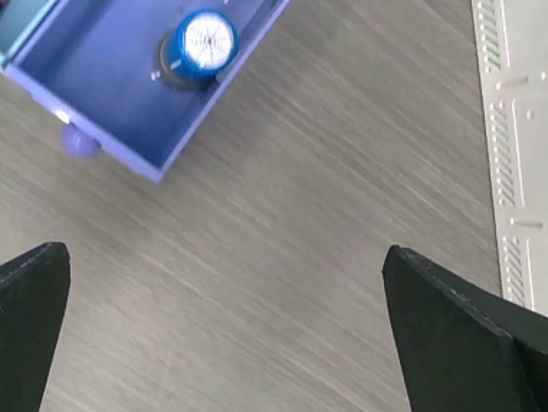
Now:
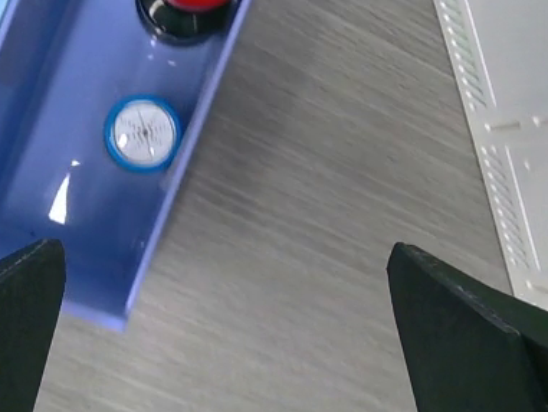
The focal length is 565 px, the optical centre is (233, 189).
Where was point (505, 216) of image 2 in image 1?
[500, 163]
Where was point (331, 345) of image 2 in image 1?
[345, 246]
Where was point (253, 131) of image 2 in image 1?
[312, 55]
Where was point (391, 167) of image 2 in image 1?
[416, 108]
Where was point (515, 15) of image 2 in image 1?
out of view
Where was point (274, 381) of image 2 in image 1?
[294, 268]
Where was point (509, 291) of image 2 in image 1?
[492, 230]
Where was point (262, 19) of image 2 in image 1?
out of view
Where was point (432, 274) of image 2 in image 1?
on the gripper
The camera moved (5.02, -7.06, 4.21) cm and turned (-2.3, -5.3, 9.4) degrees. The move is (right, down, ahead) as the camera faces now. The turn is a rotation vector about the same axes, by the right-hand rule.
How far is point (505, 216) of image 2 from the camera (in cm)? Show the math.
In image 1: (500, 163)
Lens distortion: small
Without the rotation = (500, 163) rotated by (2.3, 5.3, -9.4) degrees = (558, 88)
Shift in y = 88 - 216 = -128 px
Pixels from centre = 88 - 189 = -101 px
Depth = (focal length * move down - pixels from centre * move ahead) / shift = (565 * (-7.06) - (-101) * 4.21) / (-128) = (-3988.9 - (-425.21)) / (-128) = -3563.69 / (-128) = 27.8 cm
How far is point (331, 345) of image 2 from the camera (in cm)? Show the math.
In image 1: (345, 246)
Lens distortion: small
Without the rotation = (345, 246) rotated by (2.3, 5.3, -9.4) degrees = (406, 201)
Shift in y = 201 - 345 = -144 px
Pixels from centre = 201 - 189 = 12 px
Depth = (focal length * move down - pixels from centre * move ahead) / shift = (565 * (-7.06) - 12 * 4.21) / (-144) = (-3988.9 - 50.52) / (-144) = -4039.42 / (-144) = 28.1 cm
